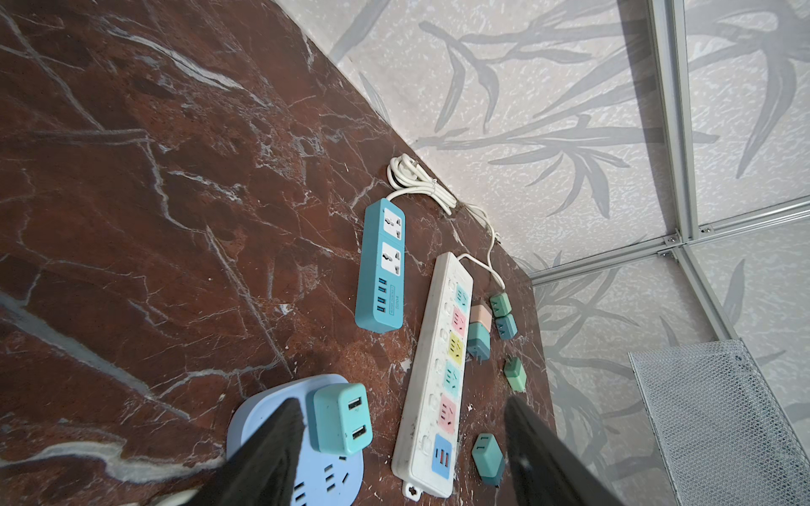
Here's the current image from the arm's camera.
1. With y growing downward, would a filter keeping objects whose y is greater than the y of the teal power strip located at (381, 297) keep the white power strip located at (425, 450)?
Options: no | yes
yes
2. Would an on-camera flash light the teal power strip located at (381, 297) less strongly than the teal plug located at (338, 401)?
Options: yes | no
yes
